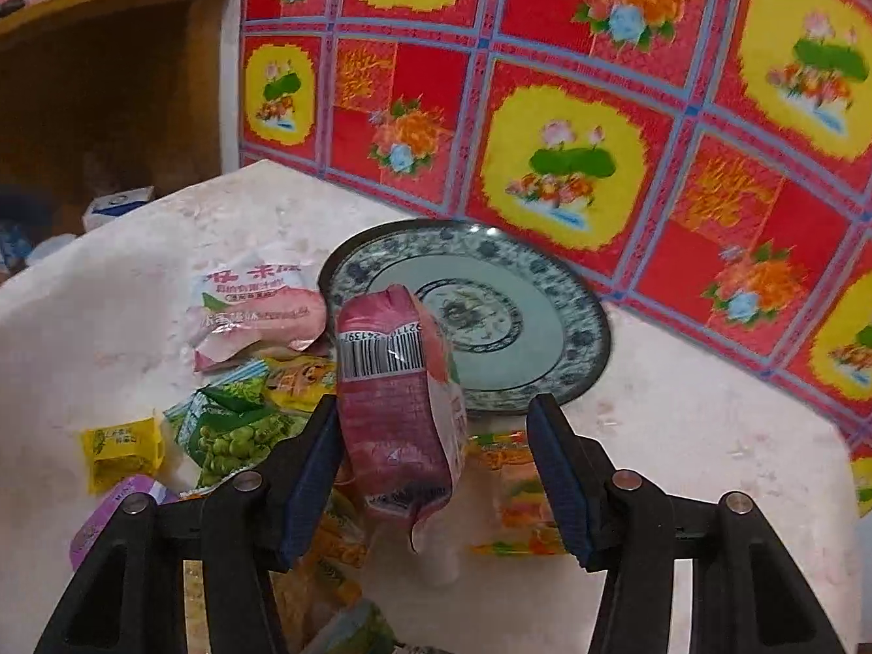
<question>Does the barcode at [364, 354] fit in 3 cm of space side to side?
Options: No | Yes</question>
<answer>Yes</answer>
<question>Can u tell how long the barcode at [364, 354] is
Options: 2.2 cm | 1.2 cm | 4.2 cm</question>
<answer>2.2 cm</answer>
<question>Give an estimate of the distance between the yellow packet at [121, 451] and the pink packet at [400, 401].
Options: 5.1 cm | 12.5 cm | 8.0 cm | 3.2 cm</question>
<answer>12.5 cm</answer>
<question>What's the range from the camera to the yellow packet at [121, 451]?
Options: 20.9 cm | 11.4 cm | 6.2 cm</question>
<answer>11.4 cm</answer>
